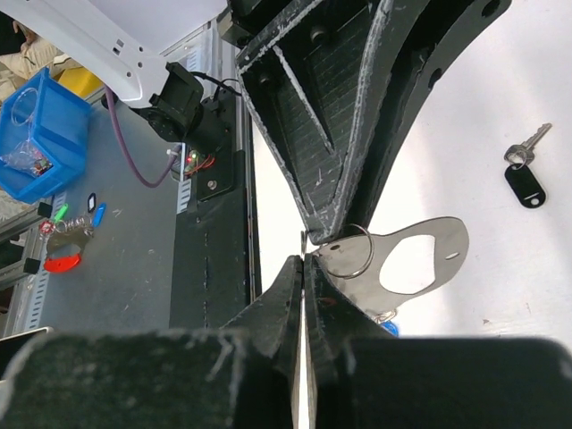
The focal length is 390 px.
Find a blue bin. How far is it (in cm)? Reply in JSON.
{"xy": [45, 112], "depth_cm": 76.7}
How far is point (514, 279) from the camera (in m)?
0.342
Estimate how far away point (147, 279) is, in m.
0.583
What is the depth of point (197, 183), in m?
0.598
